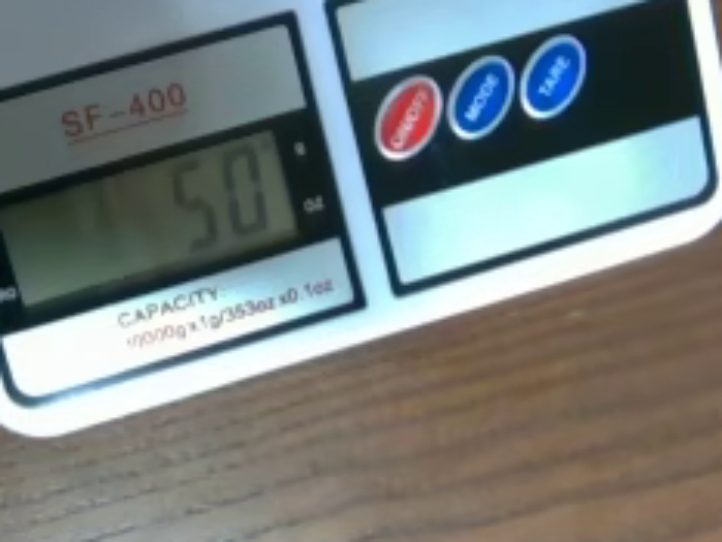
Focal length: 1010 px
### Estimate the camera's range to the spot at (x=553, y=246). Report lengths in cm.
20.2 centimeters.

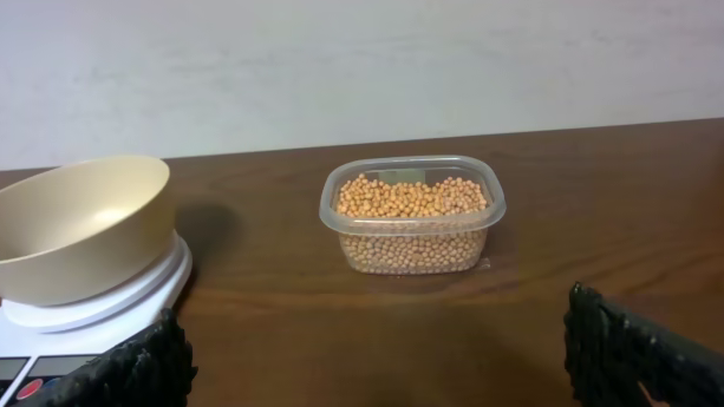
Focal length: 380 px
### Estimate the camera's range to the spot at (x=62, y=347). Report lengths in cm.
28.9 centimeters.

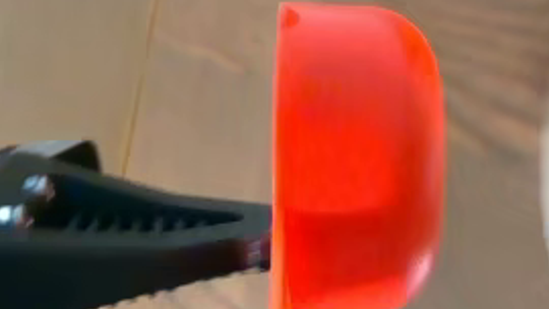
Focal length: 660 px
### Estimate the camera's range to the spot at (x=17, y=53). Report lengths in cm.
77.3 centimeters.

